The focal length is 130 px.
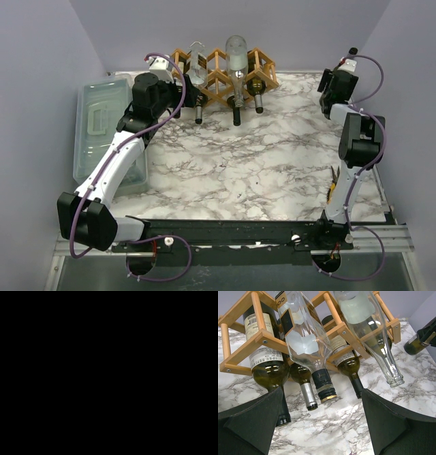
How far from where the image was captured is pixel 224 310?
423mm

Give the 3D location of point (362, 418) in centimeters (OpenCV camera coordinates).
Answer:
(12.0, 15.1, 44.7)

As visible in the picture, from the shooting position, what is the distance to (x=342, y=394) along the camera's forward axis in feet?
1.530

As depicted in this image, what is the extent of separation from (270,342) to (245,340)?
30.7cm

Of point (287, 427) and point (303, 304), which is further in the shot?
point (287, 427)

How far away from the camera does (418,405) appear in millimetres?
527

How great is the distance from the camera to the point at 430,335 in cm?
50.1

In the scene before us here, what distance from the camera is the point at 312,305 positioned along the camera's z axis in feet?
0.928

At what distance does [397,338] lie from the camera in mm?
393

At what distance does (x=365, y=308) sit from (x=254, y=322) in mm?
247

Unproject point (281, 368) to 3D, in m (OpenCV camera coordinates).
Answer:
(-0.089, -0.009, 0.264)

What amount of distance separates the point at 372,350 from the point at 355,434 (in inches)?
10.73

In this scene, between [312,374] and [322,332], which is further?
[322,332]

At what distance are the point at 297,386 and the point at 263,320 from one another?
24.7cm

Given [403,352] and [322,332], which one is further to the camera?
[403,352]

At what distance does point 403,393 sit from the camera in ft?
1.754

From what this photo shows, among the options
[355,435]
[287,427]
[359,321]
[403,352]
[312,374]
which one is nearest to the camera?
[312,374]

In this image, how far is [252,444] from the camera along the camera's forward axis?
89 mm

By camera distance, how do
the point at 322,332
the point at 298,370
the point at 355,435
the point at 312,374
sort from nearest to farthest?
the point at 312,374 → the point at 322,332 → the point at 298,370 → the point at 355,435

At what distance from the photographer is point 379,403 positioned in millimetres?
101

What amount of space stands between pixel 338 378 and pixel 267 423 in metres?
0.389

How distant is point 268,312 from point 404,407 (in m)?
0.548

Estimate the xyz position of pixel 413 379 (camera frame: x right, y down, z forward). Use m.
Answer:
(0.383, 0.028, 0.583)
